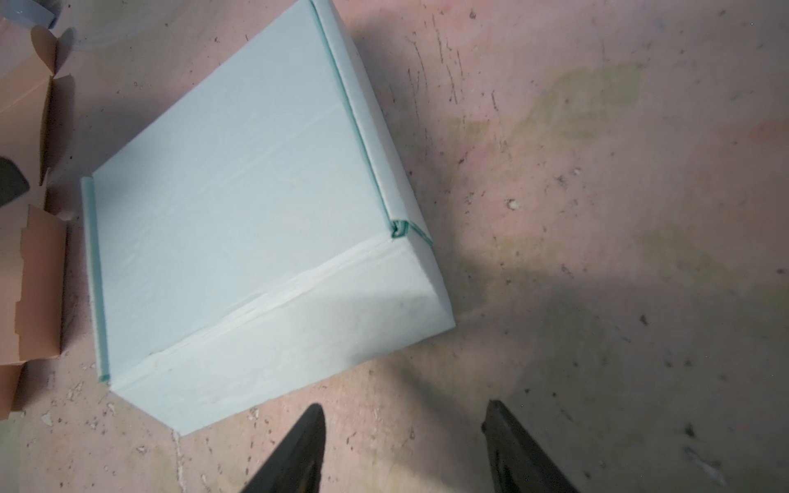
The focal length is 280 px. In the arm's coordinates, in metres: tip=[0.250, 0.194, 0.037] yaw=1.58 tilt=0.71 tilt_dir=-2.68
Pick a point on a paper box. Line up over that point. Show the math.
Paper box: pixel (264, 272)
Going straight down, the gripper lands at: (420, 394)
Offset right in the image ≈ -0.045 m
Offset up in the image ≈ 0.045 m
Image right, in the arm's axes = (cos(yaw), sin(yaw)) = (cos(1.58), sin(1.58)) = (-0.009, 1.000)
Image up, in the arm's axes = (-sin(yaw), cos(yaw)) = (-1.000, -0.009)
Move = offset right * image right + offset up * image up = -0.045 * (-0.009, 1.000) + 0.045 * (-1.000, -0.009) = (-0.045, -0.045) m
Goal = tip + move = (0.250, 0.194) + (-0.045, -0.045) = (0.205, 0.149) m
Length of the move = sqrt((-0.045)^2 + (-0.045)^2) = 0.064 m
Lined up to begin with (within 0.02 m)? 0.064 >= 0.02, so no
